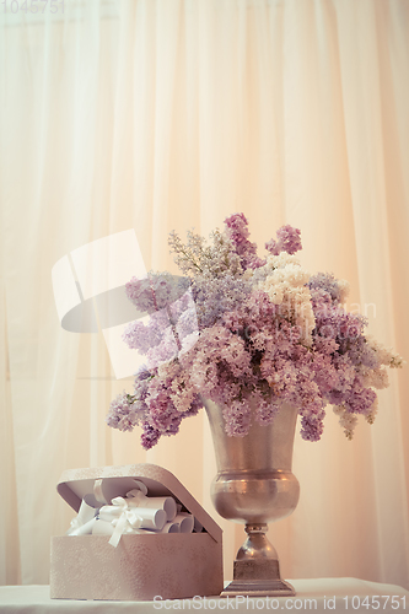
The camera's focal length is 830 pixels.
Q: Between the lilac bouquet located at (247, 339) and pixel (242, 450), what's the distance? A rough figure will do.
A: 0.2 m
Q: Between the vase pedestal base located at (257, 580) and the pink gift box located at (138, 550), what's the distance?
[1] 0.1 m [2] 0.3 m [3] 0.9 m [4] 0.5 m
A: [2]
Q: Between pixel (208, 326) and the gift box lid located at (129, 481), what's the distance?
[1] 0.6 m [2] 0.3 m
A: [2]
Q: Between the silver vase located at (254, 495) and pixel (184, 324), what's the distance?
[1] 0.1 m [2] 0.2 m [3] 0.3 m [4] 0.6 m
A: [3]
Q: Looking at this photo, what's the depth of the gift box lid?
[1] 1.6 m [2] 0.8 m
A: [1]
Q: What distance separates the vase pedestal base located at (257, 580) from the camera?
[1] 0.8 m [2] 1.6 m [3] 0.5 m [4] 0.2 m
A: [2]
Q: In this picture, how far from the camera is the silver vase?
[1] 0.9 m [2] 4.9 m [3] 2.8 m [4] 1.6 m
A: [4]
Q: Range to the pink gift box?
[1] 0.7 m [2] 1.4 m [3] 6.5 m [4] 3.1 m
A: [2]
